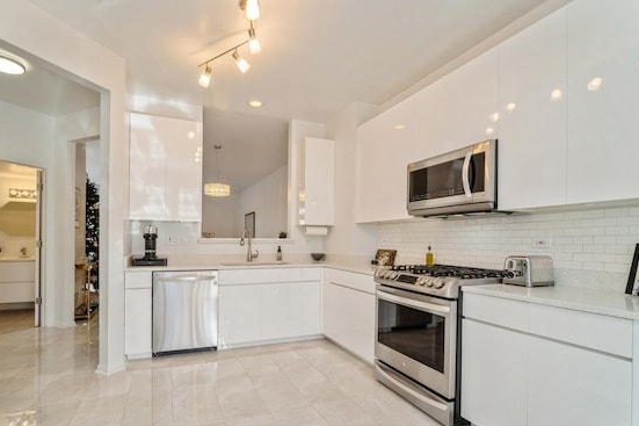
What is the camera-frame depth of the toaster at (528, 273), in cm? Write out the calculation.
Edges: (502, 279), (554, 278)
Real size across the line of sight ≈ 32.0 cm
Size in the image = √((554 - 502)² + (279 - 278)²) = 52 px
Focal length ≈ 320 px
Distance from the camera = focal length · real size / size in the image = 320 · 32.0 / 52 = 196.9 cm
